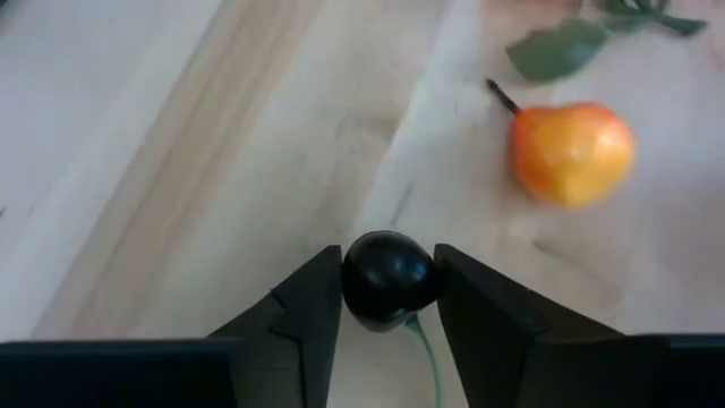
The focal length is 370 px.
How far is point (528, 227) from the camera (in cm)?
12.0
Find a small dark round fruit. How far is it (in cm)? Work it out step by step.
Position in the image: (391, 275)
Endpoints: (347, 303), (423, 251)
Apparent span = sqrt((423 - 347)^2 + (303 - 251)^2) = 92 px
Physical span ≈ 2.5 cm
Depth = focal length * physical span / apparent span = 370 * 2.5 / 92 = 10.1 cm
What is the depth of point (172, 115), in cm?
12.0
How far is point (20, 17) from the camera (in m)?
0.124
